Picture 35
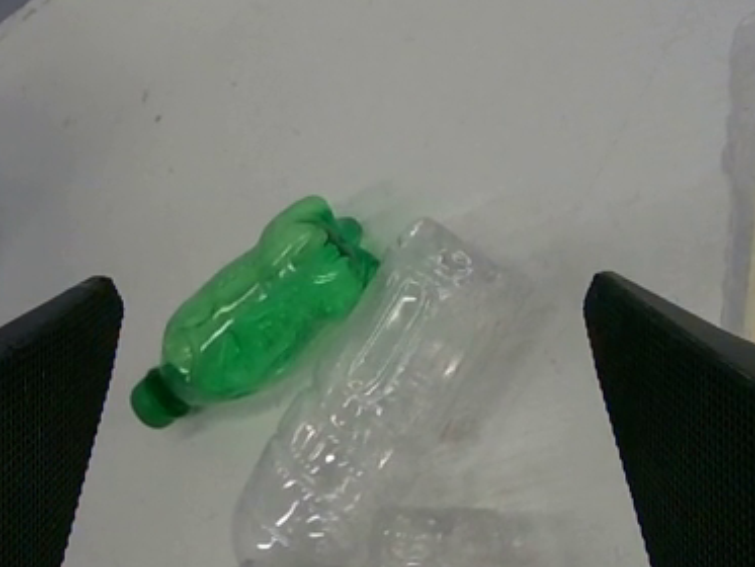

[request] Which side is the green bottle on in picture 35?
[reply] left
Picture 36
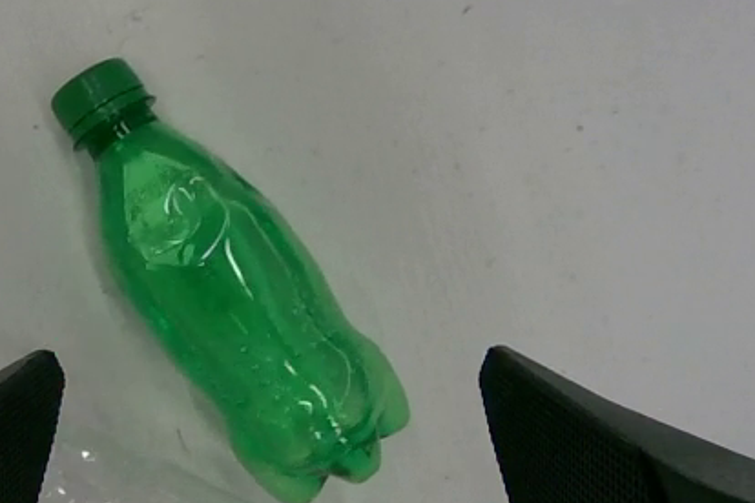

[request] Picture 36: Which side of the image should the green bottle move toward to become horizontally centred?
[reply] right
